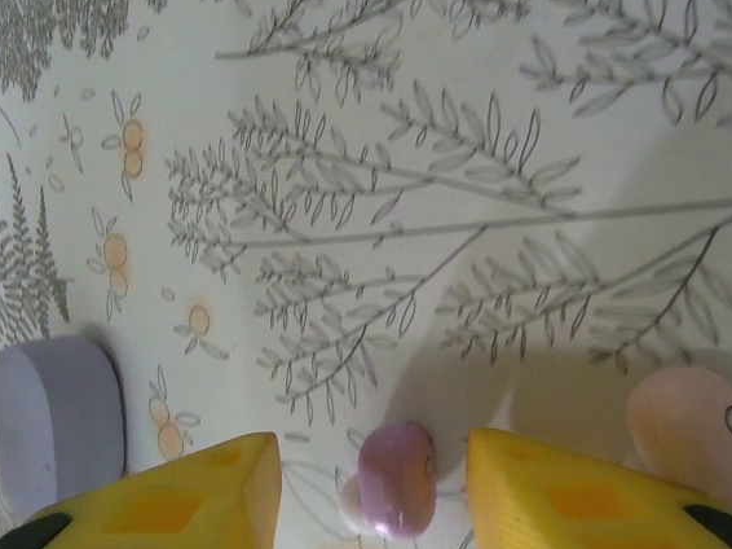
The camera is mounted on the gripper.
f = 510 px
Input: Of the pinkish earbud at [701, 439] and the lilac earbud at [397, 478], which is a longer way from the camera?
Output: the lilac earbud
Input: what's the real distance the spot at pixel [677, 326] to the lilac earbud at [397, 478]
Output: roughly 55 millimeters
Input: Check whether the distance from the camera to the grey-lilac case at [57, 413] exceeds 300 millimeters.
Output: no
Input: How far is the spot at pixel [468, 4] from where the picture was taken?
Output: roughly 90 millimeters
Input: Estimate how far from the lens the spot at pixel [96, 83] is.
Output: roughly 156 millimeters
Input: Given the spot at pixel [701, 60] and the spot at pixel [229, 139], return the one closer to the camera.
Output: the spot at pixel [701, 60]
